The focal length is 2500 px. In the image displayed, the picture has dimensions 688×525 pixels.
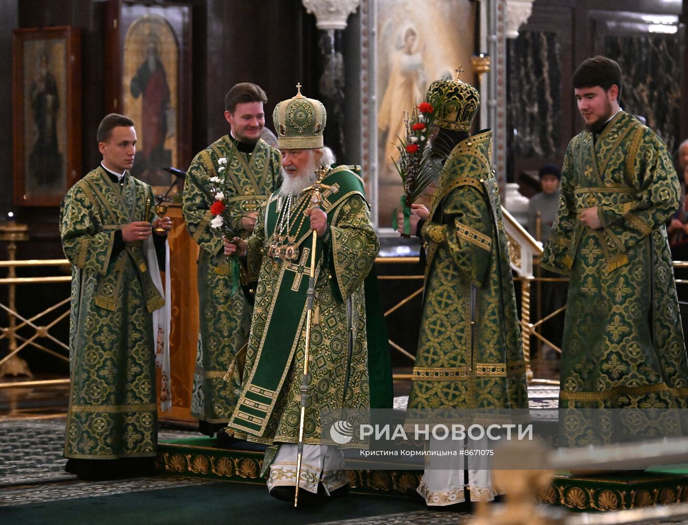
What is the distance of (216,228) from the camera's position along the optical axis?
12.3 metres

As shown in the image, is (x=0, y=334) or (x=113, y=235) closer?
(x=113, y=235)

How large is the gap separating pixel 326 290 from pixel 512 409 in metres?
0.98

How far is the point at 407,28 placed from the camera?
885 inches

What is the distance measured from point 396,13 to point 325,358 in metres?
11.8

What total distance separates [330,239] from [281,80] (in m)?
12.2

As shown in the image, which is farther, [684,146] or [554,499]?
[684,146]

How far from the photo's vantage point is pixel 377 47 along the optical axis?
22187mm

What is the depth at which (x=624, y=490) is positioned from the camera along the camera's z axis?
10297 millimetres

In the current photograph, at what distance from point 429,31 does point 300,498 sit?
40.7 ft

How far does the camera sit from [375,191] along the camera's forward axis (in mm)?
22094

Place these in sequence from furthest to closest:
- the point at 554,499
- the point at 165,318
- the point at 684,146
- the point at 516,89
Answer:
the point at 516,89 > the point at 684,146 > the point at 165,318 > the point at 554,499

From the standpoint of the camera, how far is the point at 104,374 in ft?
41.3

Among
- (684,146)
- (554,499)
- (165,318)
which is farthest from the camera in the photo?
(684,146)

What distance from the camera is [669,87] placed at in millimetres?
29609

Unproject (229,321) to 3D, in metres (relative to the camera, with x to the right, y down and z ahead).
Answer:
(-0.62, 0.31, 13.40)

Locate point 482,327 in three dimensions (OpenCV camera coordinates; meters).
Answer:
(0.59, 0.28, 10.71)

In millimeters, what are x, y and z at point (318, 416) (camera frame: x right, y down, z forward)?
(-110, 665, 10828)

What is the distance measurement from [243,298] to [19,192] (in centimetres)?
882

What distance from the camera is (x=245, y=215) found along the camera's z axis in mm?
13203

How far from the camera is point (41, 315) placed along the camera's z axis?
801 inches

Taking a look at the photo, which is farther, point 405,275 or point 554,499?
point 405,275

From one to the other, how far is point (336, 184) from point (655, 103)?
1890 cm
